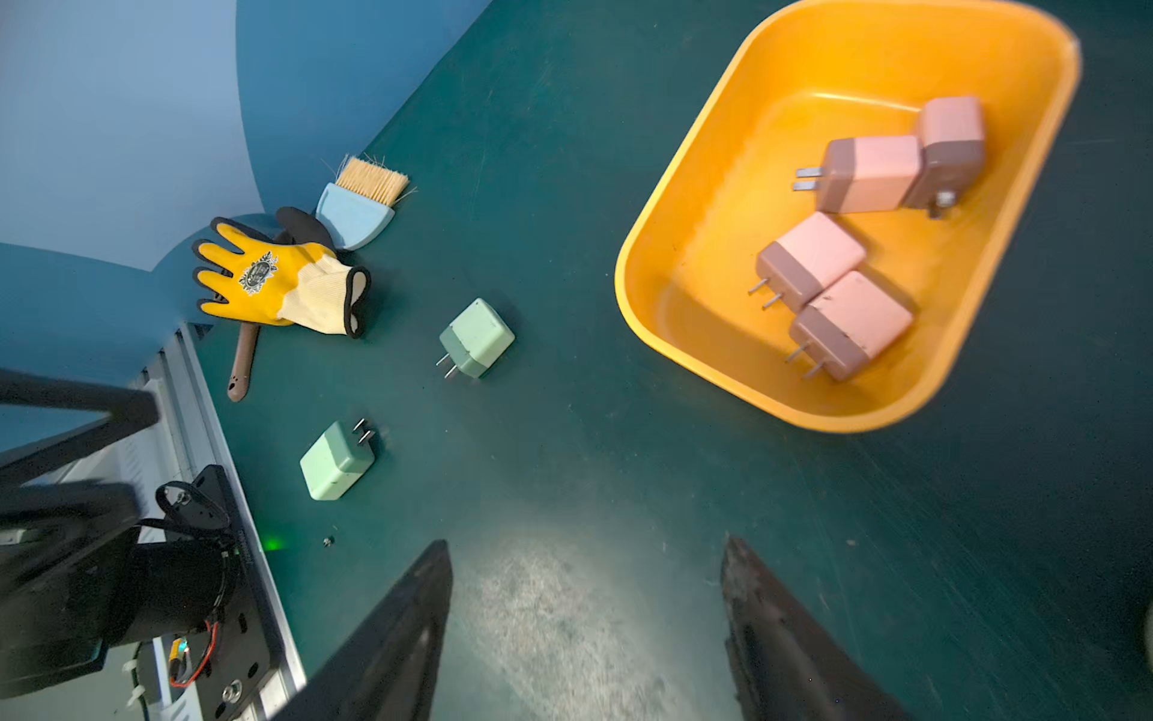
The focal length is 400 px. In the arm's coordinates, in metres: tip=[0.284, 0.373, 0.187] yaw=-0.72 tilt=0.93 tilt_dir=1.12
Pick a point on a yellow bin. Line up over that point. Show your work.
Yellow bin: at (812, 76)
Spot straight below the gripper: (679, 555)
Offset right in the image ≈ 0.126 m
Offset up in the image ≈ 0.295 m
Image right, in the arm's axes = (cos(yaw), sin(yaw)) = (cos(-0.72), sin(-0.72)) = (0.752, -0.659)
Image up, in the arm's axes = (-sin(yaw), cos(yaw)) = (0.659, 0.752)
Move = offset right × image right + offset up × image up = 0.126 × (0.752, -0.659) + 0.295 × (0.659, 0.752) = (0.289, 0.139) m
Target = tip + move = (0.284, 0.373) + (0.289, 0.139) = (0.573, 0.512) m
Distance to move = √(0.289² + 0.139²) = 0.321 m
Lined up before moving (within 0.02 m)? 0.321 ≥ 0.02, so no
